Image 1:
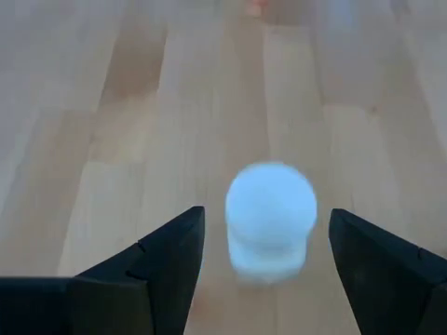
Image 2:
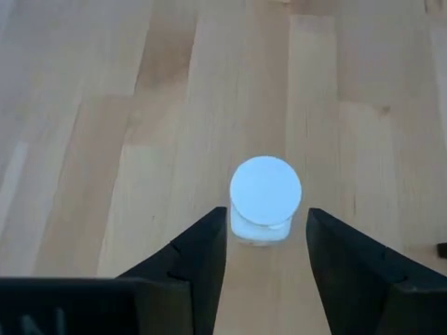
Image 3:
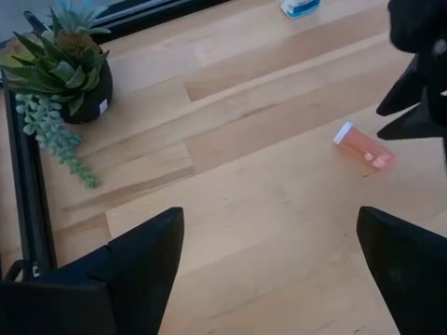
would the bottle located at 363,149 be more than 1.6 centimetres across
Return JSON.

{"value": true}

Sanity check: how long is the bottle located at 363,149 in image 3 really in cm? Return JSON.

{"value_cm": 6.6}

